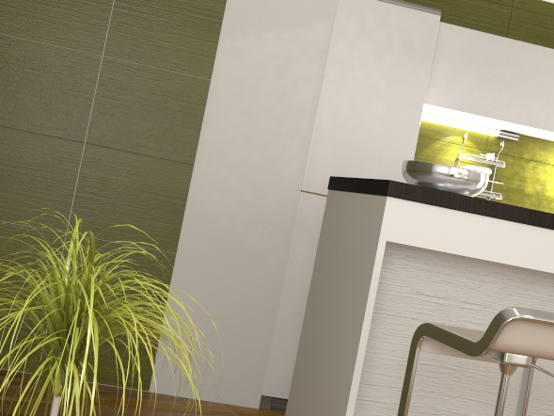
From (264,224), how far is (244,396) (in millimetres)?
827

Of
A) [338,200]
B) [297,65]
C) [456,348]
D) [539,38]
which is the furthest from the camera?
[539,38]

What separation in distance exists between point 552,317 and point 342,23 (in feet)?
7.45

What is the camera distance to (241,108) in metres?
3.96

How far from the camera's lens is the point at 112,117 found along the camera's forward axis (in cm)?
382

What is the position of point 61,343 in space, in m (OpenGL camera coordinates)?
(-0.39, -0.24, -1.51)

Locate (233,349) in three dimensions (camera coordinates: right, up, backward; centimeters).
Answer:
(-21, -67, -402)

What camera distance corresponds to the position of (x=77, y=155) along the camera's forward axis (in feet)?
12.5

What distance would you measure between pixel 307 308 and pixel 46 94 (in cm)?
154

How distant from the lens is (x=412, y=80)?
416 centimetres

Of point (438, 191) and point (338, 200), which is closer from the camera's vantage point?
point (438, 191)

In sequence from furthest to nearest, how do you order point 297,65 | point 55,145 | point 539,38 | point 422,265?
point 539,38 → point 297,65 → point 55,145 → point 422,265

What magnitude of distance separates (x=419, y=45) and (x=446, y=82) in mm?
295

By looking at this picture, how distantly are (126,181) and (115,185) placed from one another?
0.06m

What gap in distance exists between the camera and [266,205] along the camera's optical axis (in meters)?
4.02

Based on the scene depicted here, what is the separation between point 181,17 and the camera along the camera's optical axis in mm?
3870

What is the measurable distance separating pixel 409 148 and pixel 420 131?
21.4 inches

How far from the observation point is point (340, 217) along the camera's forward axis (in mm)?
3155

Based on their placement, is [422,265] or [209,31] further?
[209,31]

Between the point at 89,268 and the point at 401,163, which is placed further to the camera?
the point at 401,163

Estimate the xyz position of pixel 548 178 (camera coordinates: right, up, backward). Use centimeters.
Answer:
(155, 17, -487)

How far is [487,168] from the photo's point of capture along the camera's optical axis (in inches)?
181

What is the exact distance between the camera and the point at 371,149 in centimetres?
413
